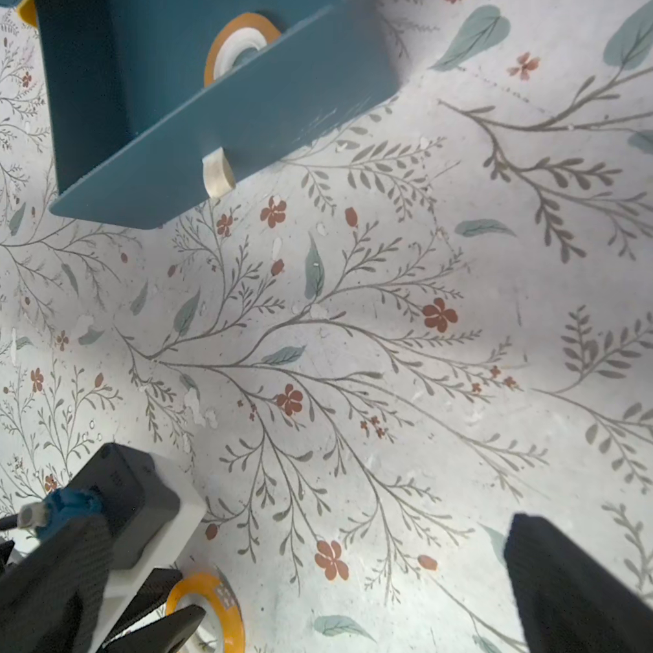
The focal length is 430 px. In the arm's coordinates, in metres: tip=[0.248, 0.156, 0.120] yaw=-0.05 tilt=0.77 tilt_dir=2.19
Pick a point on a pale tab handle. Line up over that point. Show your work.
Pale tab handle: pixel (219, 176)
Where the gripper would land: (442, 446)
Error right in the image ≈ -0.094 m
Error up in the image ≈ 0.118 m
Image right, in the arm's axes = (cos(yaw), sin(yaw)) = (cos(-0.05), sin(-0.05)) = (0.999, -0.050)
Image up, in the arm's axes = (-sin(yaw), cos(yaw)) = (0.050, 0.999)
Move = error right * image right + error up * image up = -0.094 * (0.999, -0.050) + 0.118 * (0.050, 0.999) = (-0.088, 0.123) m
New position = tip + move = (0.248, 0.156) + (-0.088, 0.123) = (0.160, 0.279) m
Distance to move = sqrt((-0.088)^2 + 0.123^2) = 0.151 m
Already lined up (within 0.02 m)? 0.151 >= 0.02, so no
